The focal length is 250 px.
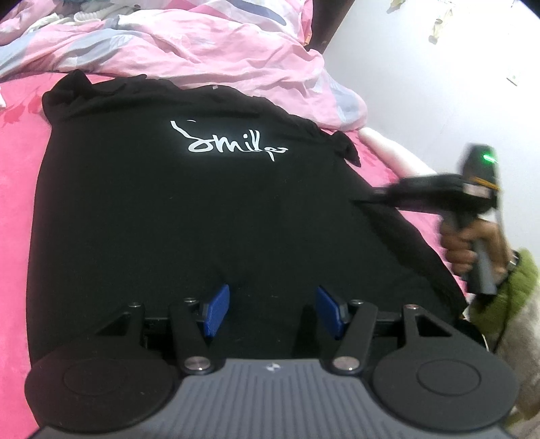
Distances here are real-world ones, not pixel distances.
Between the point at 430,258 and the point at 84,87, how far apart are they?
21.38 inches

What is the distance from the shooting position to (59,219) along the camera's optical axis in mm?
130

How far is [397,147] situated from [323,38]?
5.806 feet

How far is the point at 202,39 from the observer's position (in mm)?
452

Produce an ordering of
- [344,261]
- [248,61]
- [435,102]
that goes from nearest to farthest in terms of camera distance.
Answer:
[344,261]
[248,61]
[435,102]

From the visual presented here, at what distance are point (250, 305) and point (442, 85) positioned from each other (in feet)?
5.757

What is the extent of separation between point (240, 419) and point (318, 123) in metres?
0.644

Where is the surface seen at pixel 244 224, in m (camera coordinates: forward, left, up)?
(0.214, 0.022, 0.004)

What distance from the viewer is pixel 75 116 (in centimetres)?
21.4

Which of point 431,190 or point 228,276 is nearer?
point 228,276

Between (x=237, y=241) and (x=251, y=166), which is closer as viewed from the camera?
(x=237, y=241)

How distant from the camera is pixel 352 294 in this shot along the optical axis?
207mm

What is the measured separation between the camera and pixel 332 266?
0.223 m

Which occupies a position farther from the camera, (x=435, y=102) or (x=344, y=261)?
(x=435, y=102)

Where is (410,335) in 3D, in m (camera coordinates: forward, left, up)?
(0.069, -0.046, -0.035)

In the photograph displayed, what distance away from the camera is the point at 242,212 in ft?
0.740

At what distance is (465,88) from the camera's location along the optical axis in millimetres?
1011

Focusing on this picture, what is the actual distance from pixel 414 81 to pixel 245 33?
4.537ft

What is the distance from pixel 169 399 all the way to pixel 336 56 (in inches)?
90.14

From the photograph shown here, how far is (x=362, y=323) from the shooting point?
83 mm

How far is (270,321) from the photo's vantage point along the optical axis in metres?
0.158

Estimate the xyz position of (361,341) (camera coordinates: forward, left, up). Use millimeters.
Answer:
(72, -29, -36)

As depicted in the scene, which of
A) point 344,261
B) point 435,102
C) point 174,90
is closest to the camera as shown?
point 344,261
